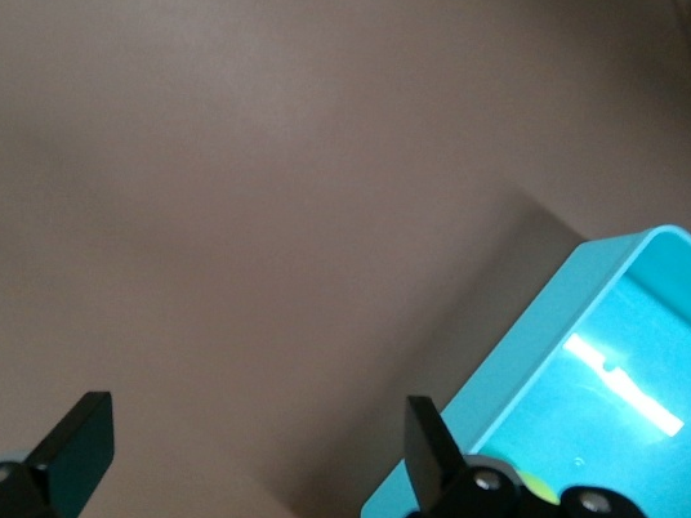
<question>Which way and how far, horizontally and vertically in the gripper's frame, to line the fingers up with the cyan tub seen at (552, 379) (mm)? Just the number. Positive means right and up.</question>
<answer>(220, -92)</answer>
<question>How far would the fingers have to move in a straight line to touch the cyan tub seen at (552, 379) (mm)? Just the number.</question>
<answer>328</answer>
